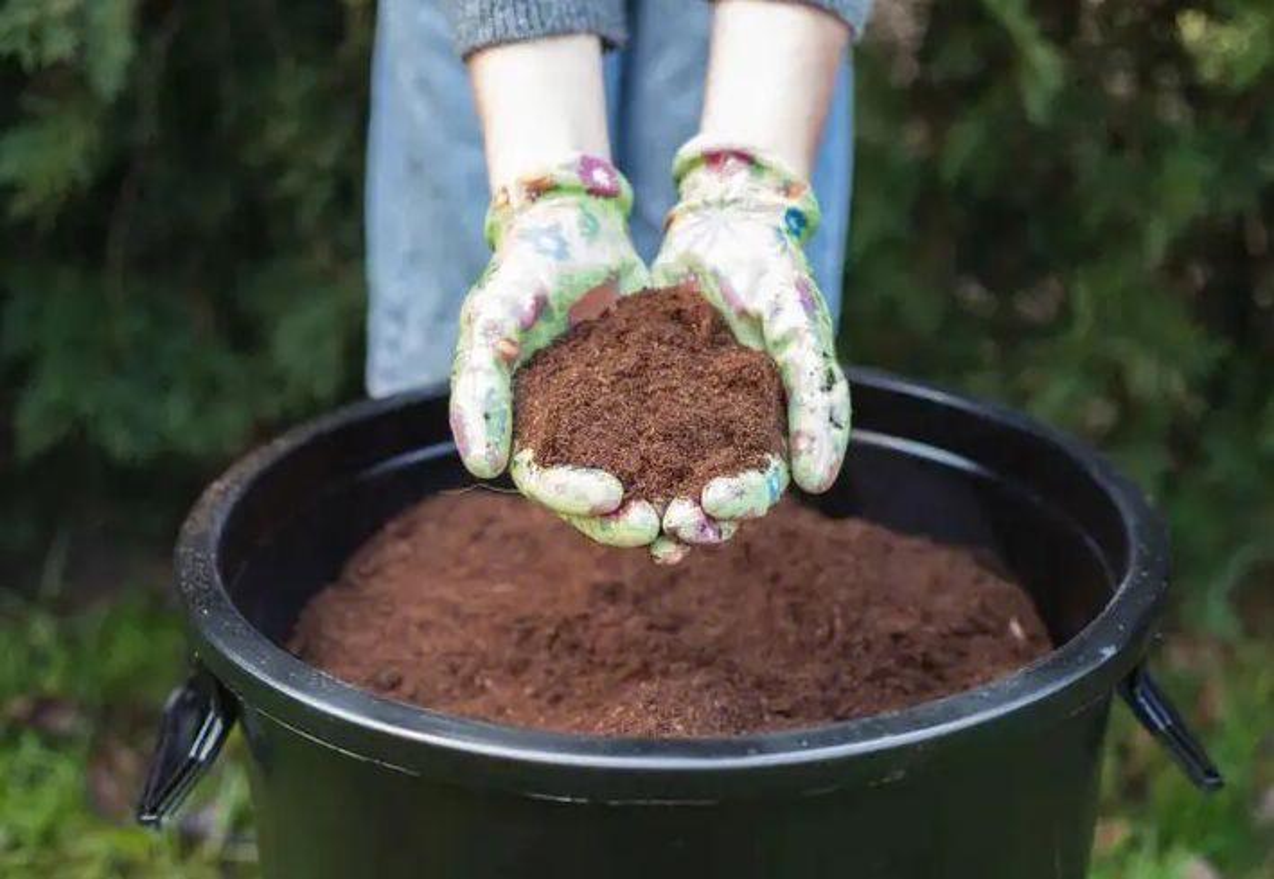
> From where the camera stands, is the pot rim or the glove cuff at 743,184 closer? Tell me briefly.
Going with the pot rim.
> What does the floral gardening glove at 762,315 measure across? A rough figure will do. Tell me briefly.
Somewhere near 9 cm.
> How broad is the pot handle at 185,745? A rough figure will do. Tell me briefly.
Somewhere near 3 cm.
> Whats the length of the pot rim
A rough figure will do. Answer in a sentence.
My estimate is 41 cm.
